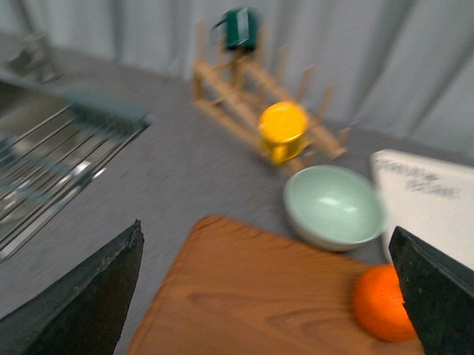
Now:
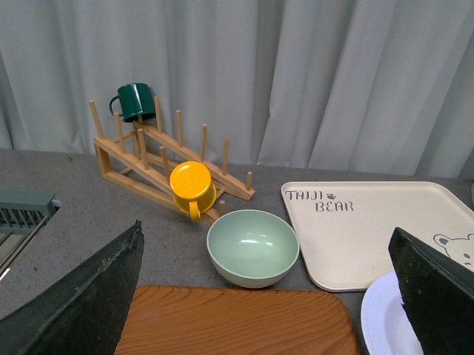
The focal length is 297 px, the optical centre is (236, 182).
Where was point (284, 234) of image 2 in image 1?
[368, 204]
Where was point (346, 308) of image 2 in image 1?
hidden
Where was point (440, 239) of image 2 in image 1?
out of view
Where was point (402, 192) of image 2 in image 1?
out of view
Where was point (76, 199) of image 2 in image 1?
[166, 120]
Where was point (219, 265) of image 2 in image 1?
[293, 217]
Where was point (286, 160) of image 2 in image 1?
[386, 125]
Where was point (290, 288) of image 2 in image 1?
[362, 259]
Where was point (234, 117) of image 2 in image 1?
[341, 64]
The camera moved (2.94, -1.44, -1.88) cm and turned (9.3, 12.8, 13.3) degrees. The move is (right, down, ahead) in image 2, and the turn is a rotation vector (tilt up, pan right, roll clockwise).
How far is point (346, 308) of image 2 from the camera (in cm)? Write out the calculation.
In image 1: hidden, so can't triangulate
Depth ≈ 40.3 cm
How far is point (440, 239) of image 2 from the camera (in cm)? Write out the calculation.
In image 1: out of view, so can't triangulate
Depth ≈ 53.4 cm
